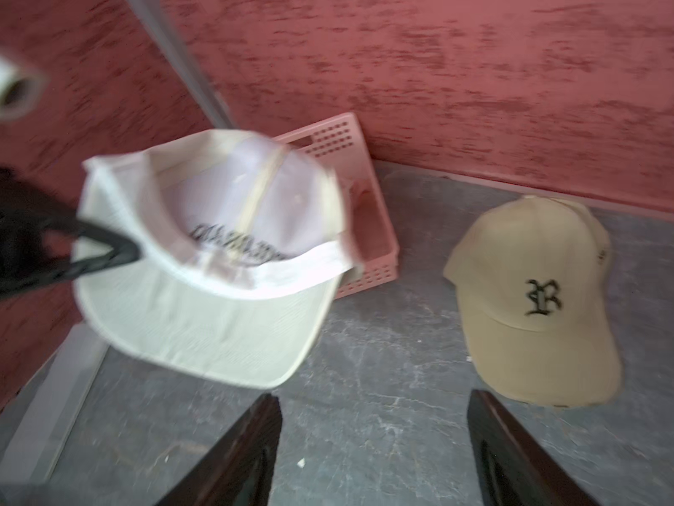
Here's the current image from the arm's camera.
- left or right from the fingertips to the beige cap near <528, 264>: right
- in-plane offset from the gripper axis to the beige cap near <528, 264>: right: 7.1 in and down: 2.9 in
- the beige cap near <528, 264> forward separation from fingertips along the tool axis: 8.8 in
